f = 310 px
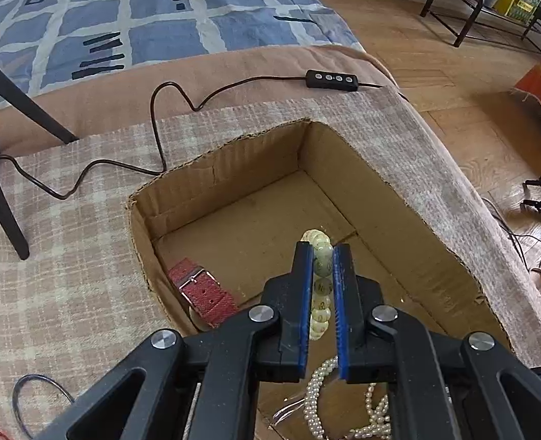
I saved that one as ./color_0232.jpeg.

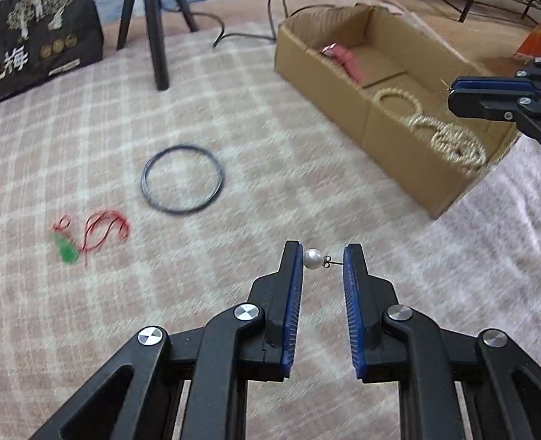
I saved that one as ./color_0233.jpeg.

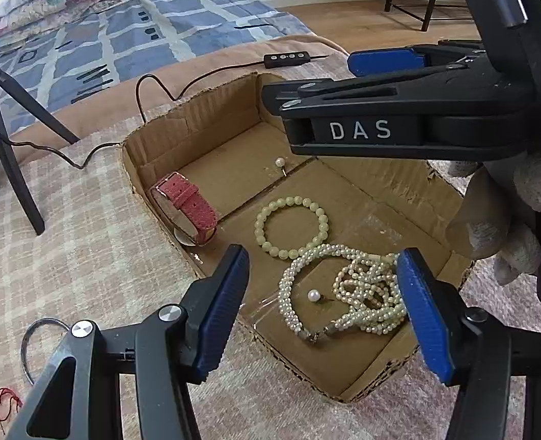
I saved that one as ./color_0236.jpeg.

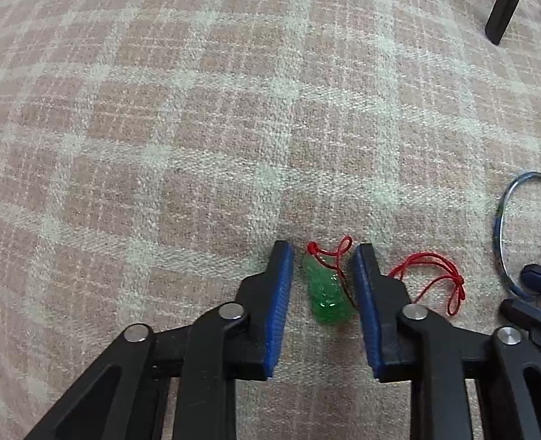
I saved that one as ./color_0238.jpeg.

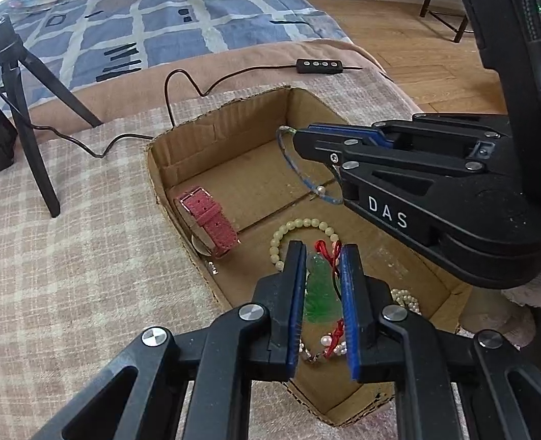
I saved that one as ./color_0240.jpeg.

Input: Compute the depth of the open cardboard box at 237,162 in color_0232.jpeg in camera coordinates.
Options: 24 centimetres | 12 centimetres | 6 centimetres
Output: 24 centimetres
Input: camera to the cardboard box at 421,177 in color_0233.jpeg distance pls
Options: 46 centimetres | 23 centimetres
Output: 23 centimetres
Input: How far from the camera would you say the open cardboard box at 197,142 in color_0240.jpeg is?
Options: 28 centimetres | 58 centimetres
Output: 28 centimetres
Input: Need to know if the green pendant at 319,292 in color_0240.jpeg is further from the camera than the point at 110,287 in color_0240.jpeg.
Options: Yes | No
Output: No
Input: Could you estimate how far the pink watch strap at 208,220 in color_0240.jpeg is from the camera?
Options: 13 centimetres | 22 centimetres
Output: 22 centimetres
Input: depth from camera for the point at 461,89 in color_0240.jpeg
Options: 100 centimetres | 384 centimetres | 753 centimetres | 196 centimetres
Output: 100 centimetres
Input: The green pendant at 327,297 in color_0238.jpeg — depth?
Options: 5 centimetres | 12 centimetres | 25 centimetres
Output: 12 centimetres
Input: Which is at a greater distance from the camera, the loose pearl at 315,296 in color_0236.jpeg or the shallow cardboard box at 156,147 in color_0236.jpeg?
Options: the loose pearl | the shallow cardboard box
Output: the shallow cardboard box
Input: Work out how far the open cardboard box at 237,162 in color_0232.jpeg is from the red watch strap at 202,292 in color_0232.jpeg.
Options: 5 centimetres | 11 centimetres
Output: 11 centimetres
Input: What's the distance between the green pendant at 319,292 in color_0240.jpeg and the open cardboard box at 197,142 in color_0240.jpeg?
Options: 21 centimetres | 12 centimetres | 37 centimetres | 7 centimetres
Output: 21 centimetres
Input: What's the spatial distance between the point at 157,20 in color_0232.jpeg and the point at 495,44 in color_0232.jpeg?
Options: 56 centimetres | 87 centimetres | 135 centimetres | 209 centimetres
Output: 209 centimetres
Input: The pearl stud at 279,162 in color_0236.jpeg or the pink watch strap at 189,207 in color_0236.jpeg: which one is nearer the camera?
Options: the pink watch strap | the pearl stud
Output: the pink watch strap
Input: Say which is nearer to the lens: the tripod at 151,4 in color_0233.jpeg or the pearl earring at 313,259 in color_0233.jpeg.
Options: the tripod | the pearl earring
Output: the pearl earring
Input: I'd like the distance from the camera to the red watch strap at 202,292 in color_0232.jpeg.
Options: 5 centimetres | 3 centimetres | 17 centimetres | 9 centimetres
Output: 17 centimetres
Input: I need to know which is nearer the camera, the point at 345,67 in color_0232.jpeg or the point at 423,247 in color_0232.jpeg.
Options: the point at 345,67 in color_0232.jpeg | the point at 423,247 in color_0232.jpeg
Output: the point at 423,247 in color_0232.jpeg
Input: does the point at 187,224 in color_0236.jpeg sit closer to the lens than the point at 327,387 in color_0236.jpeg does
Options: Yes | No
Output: No
